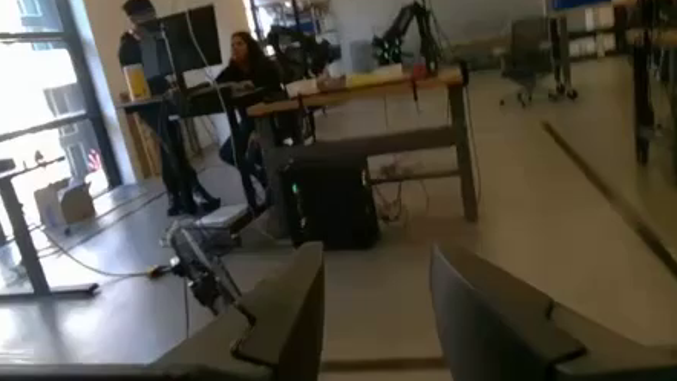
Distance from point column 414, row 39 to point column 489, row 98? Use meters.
approximately 2.259 m
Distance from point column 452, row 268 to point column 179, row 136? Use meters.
approximately 3.226 m
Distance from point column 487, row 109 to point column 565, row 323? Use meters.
approximately 5.850 m
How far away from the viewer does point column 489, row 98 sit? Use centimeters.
approximately 558.1 cm
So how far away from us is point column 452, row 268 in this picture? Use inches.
approximately 3.5 in
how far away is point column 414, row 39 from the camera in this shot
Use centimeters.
approximately 363.5 cm
